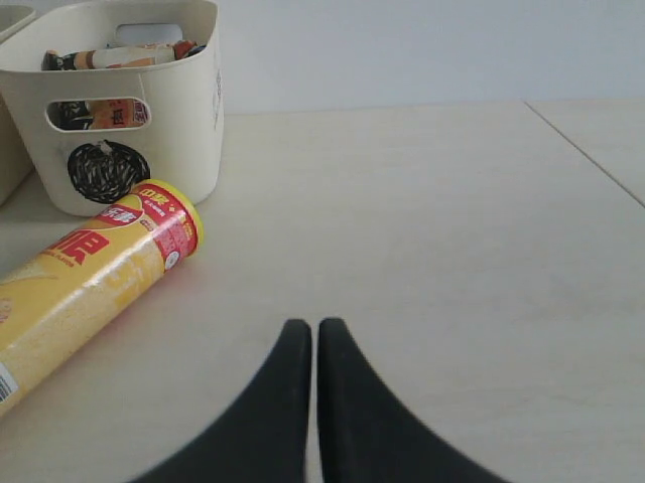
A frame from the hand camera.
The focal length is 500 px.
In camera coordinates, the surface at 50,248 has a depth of 12.8 inches.
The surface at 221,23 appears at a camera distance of 23.6 inches.
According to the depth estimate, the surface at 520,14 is 24.5 inches from the camera.
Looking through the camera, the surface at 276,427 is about 2.9 inches away.
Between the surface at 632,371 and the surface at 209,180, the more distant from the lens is the surface at 209,180.
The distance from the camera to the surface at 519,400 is 11.8 inches.
